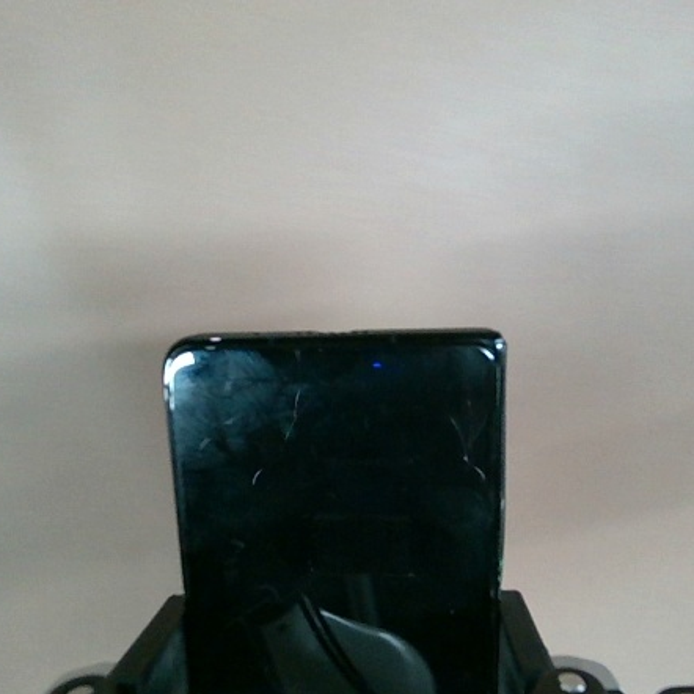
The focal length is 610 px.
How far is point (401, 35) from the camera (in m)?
0.26
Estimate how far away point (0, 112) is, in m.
0.24
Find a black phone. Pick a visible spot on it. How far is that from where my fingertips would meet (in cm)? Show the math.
Where the fingertips would meet: pixel (346, 613), depth: about 16.4 cm
Black phone: pixel (336, 456), depth: about 12.7 cm
Forward = object depth - fingertip depth = 12.7 - 16.4 = -3.7 cm
Right of the fingertips: about 0.0 cm
Down from the fingertips: about -4.7 cm
Distance = sqrt(forward^2 + right^2 + down^2) = sqrt((-3.7)^2 + 0.0^2 + (-4.7)^2) = 6.0 cm
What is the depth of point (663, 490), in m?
0.35
